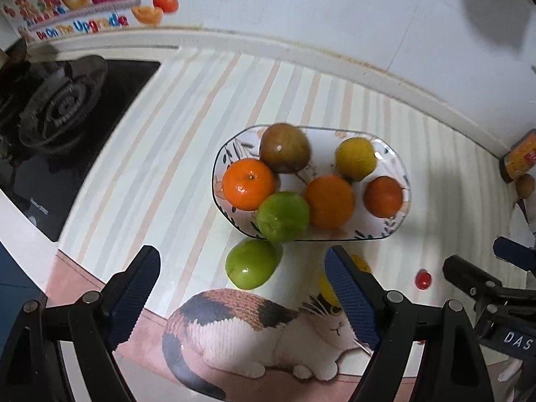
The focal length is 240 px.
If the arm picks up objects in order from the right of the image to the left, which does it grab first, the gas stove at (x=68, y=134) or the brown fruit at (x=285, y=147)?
The brown fruit

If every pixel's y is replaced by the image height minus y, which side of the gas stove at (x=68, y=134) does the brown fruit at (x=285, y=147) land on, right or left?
Right

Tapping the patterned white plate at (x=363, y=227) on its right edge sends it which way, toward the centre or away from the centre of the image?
Toward the centre

